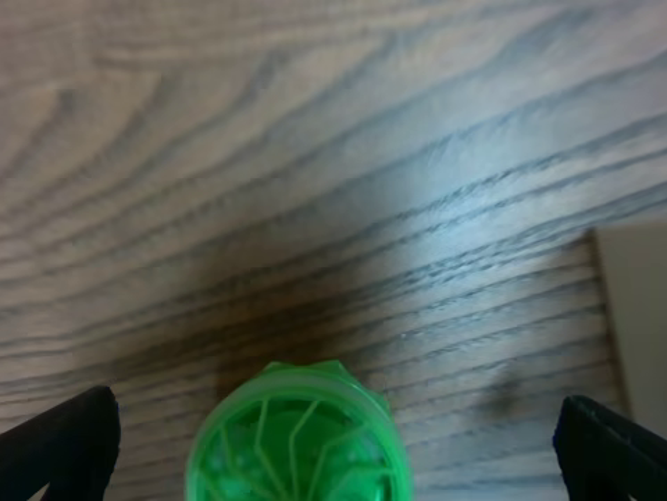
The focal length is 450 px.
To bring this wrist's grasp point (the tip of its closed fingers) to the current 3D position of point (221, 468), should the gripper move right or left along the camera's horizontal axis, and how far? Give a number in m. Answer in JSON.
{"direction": "left", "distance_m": 0.025}

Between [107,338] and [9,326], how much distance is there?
0.099 ft

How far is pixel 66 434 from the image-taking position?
0.077 m

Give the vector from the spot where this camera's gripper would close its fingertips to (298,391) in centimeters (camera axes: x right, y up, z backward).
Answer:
(-0.8, 0.3, -0.5)

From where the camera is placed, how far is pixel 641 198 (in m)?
0.119

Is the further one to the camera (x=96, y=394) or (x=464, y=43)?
(x=464, y=43)

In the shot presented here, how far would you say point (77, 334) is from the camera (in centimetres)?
12.9

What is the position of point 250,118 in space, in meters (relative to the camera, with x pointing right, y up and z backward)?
(-0.023, 0.037, -0.127)

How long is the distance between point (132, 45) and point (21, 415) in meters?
0.111

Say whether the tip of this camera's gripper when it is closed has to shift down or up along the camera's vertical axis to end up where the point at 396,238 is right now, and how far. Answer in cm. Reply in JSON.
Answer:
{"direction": "up", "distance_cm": 3.7}

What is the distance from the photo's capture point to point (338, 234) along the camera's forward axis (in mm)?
125

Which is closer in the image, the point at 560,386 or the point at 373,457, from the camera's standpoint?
the point at 373,457

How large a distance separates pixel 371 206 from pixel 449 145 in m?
0.027

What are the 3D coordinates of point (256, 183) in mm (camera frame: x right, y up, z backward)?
(-21, 19, -127)

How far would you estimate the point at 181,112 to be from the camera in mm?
129

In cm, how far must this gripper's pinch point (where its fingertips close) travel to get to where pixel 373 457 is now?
1.4

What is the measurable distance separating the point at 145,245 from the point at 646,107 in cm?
14.3

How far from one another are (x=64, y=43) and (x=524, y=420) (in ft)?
0.552

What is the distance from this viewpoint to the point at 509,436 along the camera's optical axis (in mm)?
120

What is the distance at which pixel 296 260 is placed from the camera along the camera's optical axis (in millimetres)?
125

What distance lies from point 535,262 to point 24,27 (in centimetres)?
16.1

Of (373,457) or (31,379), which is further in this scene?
(31,379)

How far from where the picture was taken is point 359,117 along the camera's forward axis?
0.125m

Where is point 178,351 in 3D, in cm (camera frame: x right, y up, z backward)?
(-4.4, -2.8, -12.7)

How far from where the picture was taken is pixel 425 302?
0.402ft
